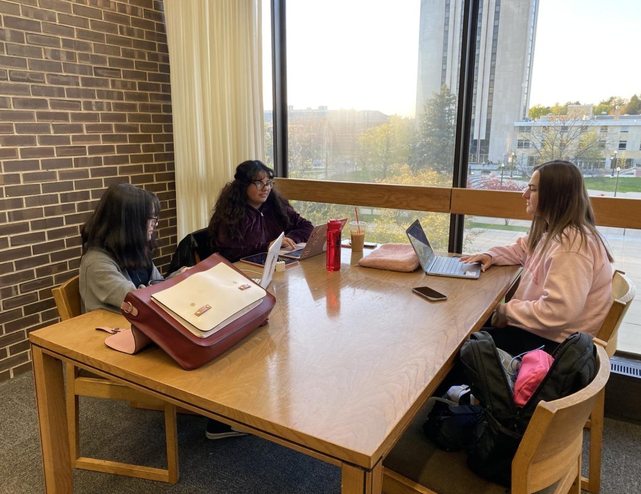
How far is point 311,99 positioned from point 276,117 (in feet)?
0.96

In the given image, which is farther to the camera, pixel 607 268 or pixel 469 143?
pixel 469 143

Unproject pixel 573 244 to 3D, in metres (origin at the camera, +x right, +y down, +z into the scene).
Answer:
(0.85, -0.01, 1.65)

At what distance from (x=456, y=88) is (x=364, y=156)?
0.71 meters

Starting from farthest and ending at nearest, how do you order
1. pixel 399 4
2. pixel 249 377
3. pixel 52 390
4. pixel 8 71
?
1. pixel 399 4
2. pixel 8 71
3. pixel 52 390
4. pixel 249 377

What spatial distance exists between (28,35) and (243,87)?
4.07 feet

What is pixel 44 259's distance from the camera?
104 inches

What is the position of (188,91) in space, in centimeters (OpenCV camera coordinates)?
(-85, -101, 316)

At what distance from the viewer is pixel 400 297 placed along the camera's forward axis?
5.67ft

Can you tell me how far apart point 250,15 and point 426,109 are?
4.25 feet

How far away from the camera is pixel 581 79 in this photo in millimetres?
2474

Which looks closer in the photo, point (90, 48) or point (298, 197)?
point (90, 48)

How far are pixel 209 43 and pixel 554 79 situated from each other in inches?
81.6

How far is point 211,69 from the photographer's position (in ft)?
10.6

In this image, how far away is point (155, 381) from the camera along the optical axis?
1.13 metres

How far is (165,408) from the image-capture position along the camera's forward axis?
68.1 inches

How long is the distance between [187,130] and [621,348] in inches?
111

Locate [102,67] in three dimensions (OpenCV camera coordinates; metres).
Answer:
(-1.26, -1.03, 2.82)

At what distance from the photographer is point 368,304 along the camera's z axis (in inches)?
64.7

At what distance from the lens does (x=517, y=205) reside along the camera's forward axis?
98.9 inches

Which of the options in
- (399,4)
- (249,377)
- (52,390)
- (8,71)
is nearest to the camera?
(249,377)

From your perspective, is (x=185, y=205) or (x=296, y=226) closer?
(x=296, y=226)

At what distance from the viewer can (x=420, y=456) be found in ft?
4.07
